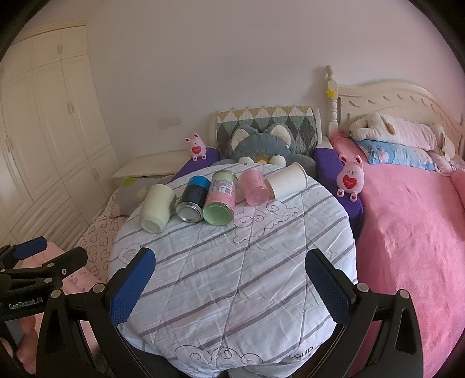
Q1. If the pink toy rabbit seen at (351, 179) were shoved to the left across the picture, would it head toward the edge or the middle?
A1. the middle

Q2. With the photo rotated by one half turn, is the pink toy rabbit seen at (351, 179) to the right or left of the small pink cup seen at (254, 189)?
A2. left

